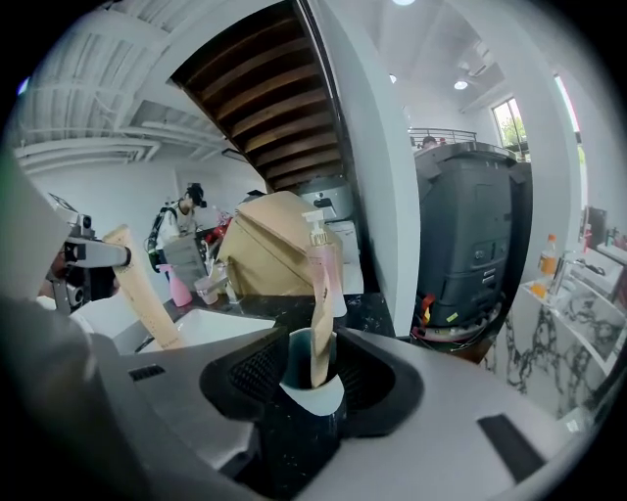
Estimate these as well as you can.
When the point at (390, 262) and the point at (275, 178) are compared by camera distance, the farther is the point at (275, 178).
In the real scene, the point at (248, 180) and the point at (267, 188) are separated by 0.85 m, point to point.
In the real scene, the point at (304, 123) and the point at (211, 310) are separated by 1.91 m, point to point.
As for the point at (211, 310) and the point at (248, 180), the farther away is the point at (248, 180).
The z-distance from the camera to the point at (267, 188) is 2.31 m.
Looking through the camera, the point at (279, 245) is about 0.43 m away.
